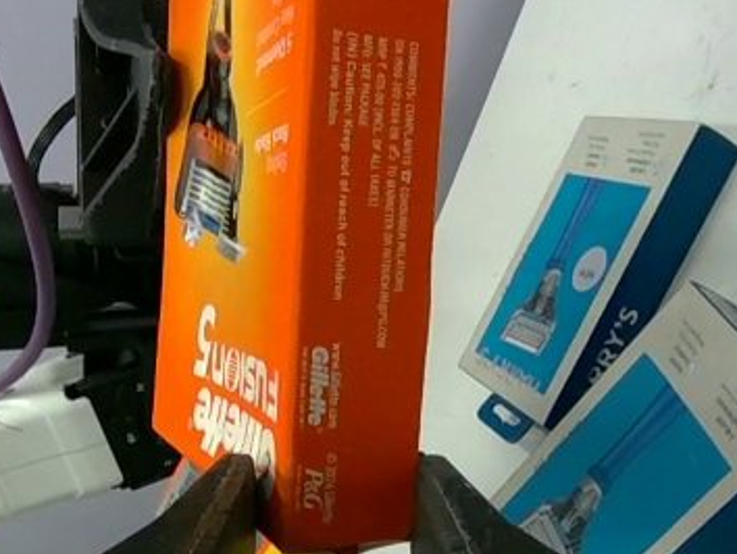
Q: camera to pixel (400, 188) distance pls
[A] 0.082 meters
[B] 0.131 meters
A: B
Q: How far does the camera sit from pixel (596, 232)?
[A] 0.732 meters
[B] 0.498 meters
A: B
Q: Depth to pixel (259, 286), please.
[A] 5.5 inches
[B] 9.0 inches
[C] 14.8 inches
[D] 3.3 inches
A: A
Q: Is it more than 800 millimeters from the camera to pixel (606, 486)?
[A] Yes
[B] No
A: B
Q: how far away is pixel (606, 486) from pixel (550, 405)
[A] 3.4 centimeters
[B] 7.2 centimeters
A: B
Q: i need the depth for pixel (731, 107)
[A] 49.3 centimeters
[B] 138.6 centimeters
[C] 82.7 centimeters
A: A
